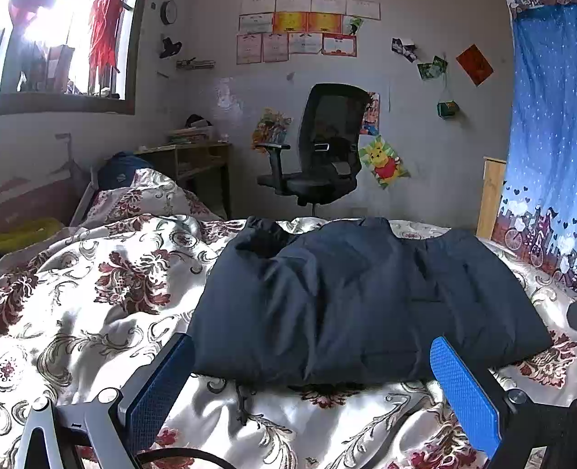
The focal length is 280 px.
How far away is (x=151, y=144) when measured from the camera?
1491 millimetres

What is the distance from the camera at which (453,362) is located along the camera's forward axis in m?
0.080

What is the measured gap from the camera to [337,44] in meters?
1.796

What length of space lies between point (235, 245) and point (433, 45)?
247.0 cm

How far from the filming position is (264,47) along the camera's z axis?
1818mm

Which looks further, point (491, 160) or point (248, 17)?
point (248, 17)

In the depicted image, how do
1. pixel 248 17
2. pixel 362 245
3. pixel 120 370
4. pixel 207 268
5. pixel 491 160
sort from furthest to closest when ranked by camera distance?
pixel 248 17, pixel 491 160, pixel 207 268, pixel 362 245, pixel 120 370

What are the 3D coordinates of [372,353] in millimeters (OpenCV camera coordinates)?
(86, 122, 259)

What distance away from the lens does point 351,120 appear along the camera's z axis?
1347 mm

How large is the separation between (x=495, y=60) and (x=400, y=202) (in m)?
1.790

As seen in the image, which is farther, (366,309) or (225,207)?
(225,207)

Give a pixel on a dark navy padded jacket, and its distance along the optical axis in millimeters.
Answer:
(354, 298), 299 millimeters

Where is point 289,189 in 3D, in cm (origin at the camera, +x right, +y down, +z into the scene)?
(0.4, -22.4, 138.7)

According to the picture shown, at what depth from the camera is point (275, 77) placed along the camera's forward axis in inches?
74.94

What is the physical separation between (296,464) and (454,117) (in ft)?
8.323

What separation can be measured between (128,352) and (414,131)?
2313mm

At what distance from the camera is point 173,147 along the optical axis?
101.4 centimetres

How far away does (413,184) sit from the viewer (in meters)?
2.131
